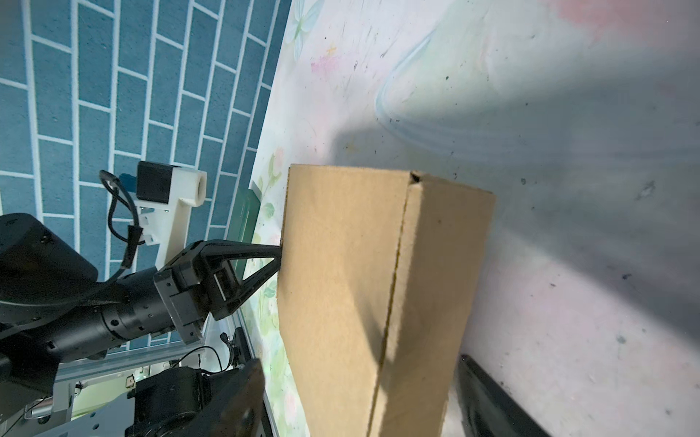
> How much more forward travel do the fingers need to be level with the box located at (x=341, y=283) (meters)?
Close to 0.039 m.
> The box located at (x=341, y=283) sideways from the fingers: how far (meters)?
0.006 m to the left, roughly.
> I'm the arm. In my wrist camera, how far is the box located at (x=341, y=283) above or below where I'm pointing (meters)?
Approximately 0.008 m up.
